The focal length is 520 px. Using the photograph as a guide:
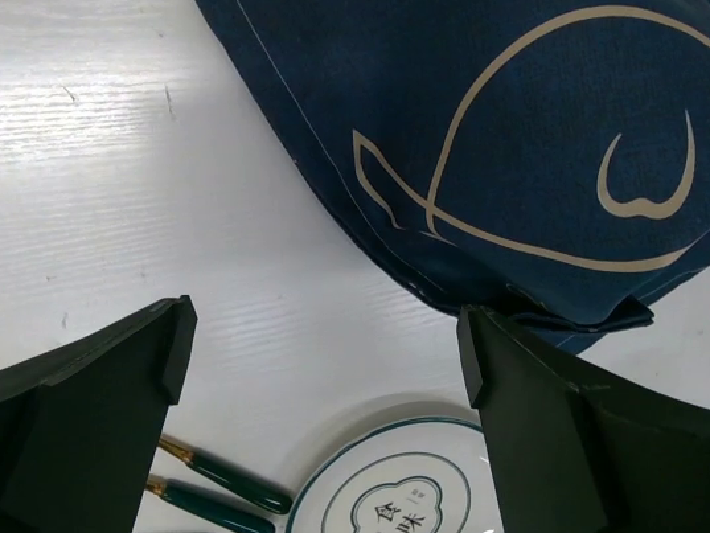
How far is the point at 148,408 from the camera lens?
0.411 ft

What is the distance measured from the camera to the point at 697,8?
0.218m

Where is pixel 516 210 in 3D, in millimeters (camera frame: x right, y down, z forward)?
(71, -25, 230)

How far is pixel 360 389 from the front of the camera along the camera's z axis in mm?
349

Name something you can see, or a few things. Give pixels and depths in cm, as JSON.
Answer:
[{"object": "plate", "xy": [403, 509], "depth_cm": 39.1}]

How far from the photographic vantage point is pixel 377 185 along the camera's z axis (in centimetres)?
29.2

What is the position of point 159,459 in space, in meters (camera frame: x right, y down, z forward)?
(-0.124, 0.122, 0.327)

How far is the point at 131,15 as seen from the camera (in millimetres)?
241

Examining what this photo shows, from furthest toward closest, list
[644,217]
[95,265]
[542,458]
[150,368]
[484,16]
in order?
1. [95,265]
2. [484,16]
3. [644,217]
4. [150,368]
5. [542,458]

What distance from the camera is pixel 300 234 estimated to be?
300mm

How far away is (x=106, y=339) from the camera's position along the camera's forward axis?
0.362 feet

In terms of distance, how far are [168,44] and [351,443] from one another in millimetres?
268

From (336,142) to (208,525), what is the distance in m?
0.271

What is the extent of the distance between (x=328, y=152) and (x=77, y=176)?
0.428ft

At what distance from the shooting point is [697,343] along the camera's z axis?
1.372 ft

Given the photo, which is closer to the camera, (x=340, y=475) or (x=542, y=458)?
(x=542, y=458)

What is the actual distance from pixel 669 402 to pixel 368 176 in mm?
225

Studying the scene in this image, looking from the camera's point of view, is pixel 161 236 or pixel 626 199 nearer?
pixel 626 199
